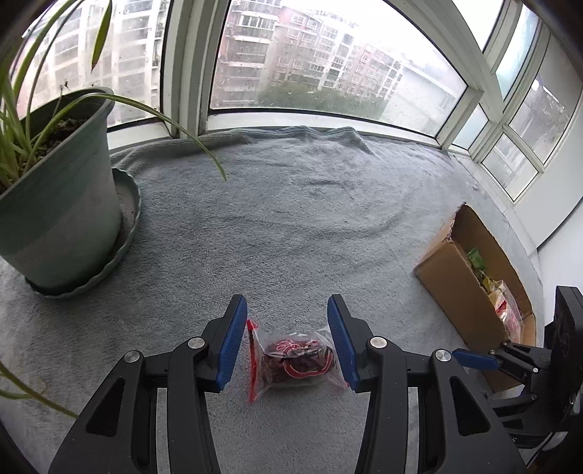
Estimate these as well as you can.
Judging by eye, point (x=164, y=203) is 194 millimetres from the camera.
Point (x=308, y=210) lies at roughly 240 millimetres from the camera.
In this image, the depth of point (x=471, y=313) is roughly 174 millimetres.
